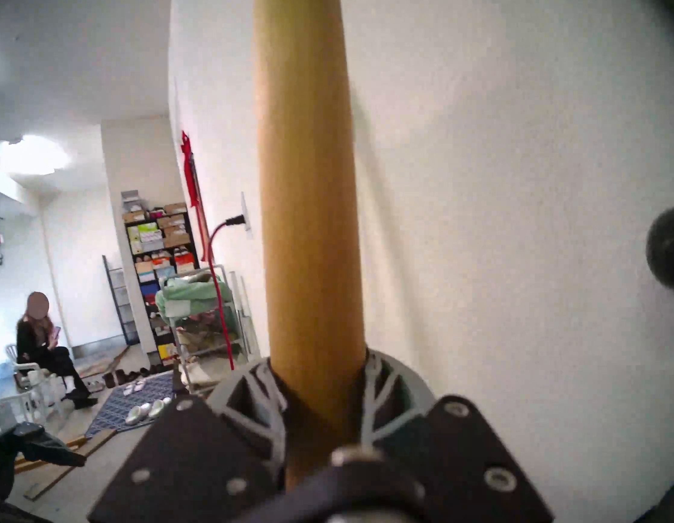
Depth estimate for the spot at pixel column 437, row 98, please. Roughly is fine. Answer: 238 millimeters or so.
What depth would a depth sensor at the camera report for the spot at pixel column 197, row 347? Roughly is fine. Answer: Close to 1227 millimeters.
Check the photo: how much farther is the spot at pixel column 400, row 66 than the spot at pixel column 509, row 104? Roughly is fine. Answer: 73 millimeters farther.
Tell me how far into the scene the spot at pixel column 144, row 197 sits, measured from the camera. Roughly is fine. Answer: It's about 3316 millimeters away.
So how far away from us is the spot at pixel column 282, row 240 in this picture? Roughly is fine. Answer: The depth is 90 millimeters.
